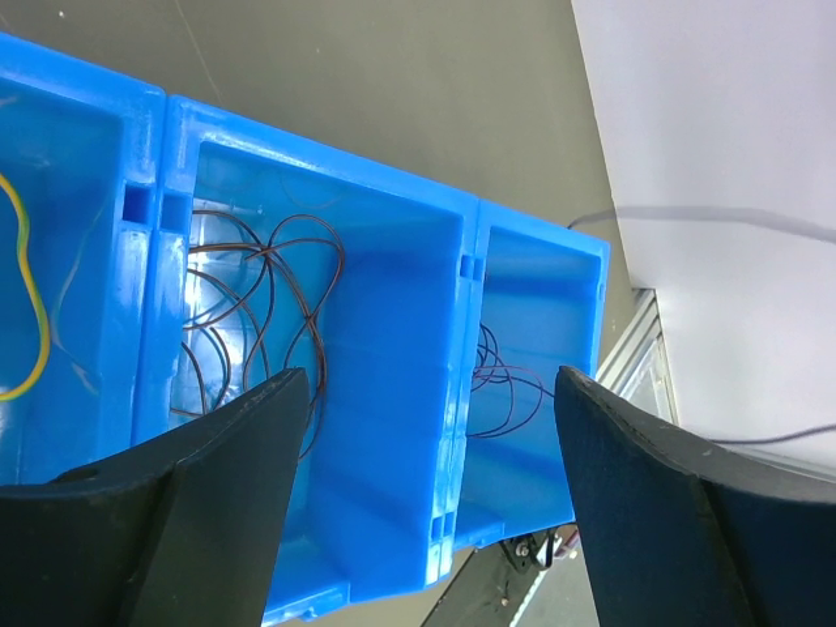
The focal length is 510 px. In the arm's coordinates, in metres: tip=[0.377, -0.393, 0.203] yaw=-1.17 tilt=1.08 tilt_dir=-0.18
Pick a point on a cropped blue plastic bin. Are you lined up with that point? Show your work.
Cropped blue plastic bin: pixel (80, 123)
Spot straight below the gripper: (199, 340)
Offset right in the image ≈ -0.071 m
Offset up in the image ≈ 0.077 m
Image right, in the arm's axes = (cos(yaw), sin(yaw)) = (cos(-1.17), sin(-1.17)) = (0.390, -0.921)
Image up, in the arm's axes = (-sin(yaw), cos(yaw)) = (0.921, 0.390)
Move = offset right * image right + offset up * image up = -0.071 * (0.390, -0.921) + 0.077 * (0.921, 0.390) = (0.043, 0.095) m
Goal = tip + move = (0.377, -0.393) + (0.043, 0.095) = (0.420, -0.298) m
Distance to move = sqrt(0.043^2 + 0.095^2) = 0.104 m
Lined up (within 0.02 m)? 0.104 >= 0.02, so no
